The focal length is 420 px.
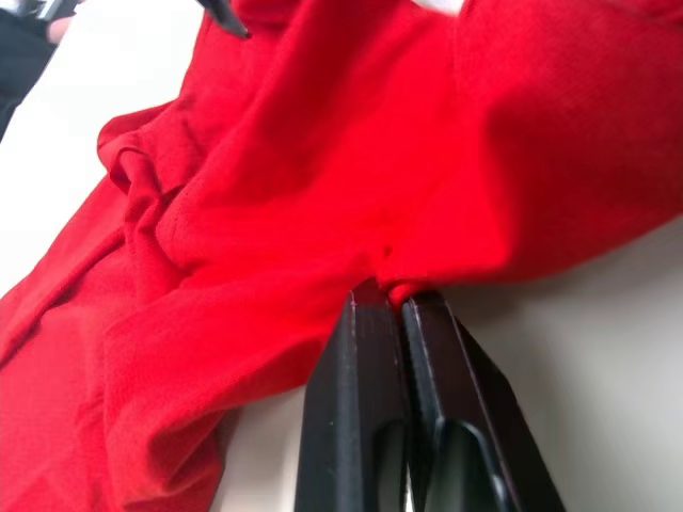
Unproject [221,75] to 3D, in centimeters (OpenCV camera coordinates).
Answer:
(-5.1, -7.6, 17.7)

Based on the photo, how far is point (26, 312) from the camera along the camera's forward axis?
20.3cm

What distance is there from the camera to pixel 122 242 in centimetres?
17.7

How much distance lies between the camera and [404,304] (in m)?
0.07

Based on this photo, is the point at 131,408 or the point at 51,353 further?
the point at 51,353

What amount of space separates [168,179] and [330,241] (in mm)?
87

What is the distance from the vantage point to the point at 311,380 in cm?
6.7

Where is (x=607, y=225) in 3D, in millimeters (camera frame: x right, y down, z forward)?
(44, -5, 69)

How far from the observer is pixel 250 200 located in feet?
0.42

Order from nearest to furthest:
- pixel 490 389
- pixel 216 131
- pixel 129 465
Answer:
pixel 490 389 < pixel 129 465 < pixel 216 131

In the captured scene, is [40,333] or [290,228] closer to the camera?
[290,228]

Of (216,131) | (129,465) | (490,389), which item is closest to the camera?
(490,389)

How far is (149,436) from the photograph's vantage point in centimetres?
9.0

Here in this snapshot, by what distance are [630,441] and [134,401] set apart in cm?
10.1

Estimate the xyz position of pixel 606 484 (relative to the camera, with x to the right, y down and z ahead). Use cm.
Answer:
(4.6, 4.0, 7.1)

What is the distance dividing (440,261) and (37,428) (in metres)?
0.18

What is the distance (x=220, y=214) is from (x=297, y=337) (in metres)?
0.05

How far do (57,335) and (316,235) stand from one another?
0.488 feet

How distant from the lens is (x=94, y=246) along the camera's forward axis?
0.19 meters

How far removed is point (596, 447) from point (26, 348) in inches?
9.15

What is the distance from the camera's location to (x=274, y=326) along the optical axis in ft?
0.33

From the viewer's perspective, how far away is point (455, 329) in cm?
6.8
